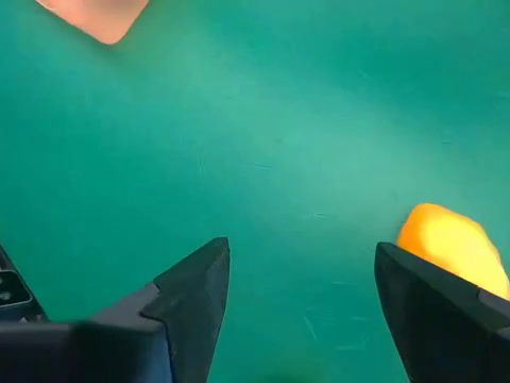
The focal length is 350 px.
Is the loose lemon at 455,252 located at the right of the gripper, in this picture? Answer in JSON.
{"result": true}

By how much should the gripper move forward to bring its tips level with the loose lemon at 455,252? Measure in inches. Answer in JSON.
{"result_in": 2.7}

